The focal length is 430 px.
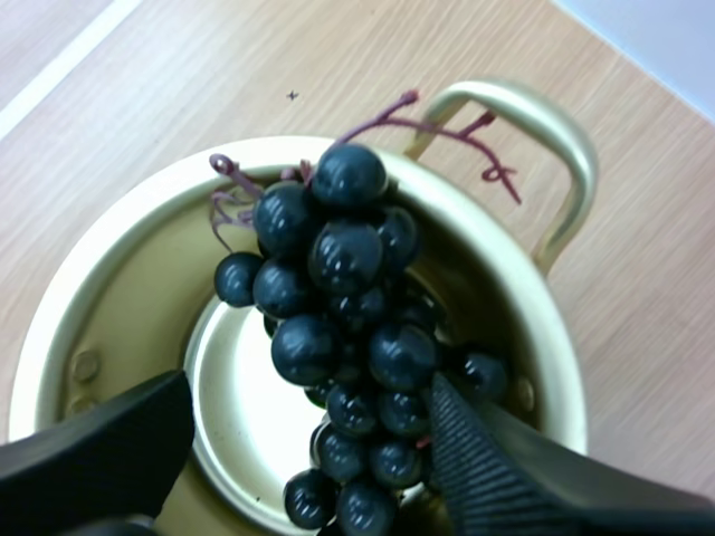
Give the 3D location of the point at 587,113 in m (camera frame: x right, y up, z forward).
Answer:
(0.105, 0.074, 0.198)

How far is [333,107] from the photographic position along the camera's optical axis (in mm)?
209

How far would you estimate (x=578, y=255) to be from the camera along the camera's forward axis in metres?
0.190

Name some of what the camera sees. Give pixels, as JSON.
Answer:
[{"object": "reddish stem", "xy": [447, 128]}]

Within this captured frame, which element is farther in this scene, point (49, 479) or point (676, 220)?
point (676, 220)

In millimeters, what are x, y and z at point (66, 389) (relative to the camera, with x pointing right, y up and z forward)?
(-95, -38, 138)

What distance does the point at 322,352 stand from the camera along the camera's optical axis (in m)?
0.113

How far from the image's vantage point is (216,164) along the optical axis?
131 millimetres

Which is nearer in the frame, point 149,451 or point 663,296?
point 149,451

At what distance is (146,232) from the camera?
0.456 ft

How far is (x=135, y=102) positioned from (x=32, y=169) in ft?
0.207

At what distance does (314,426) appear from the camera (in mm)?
189

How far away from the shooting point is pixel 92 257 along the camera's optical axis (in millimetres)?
134

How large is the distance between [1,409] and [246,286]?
0.539ft

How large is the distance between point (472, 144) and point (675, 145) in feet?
0.295

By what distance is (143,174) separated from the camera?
0.214 meters

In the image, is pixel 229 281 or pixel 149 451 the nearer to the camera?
pixel 149 451

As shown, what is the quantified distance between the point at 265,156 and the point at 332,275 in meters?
0.048
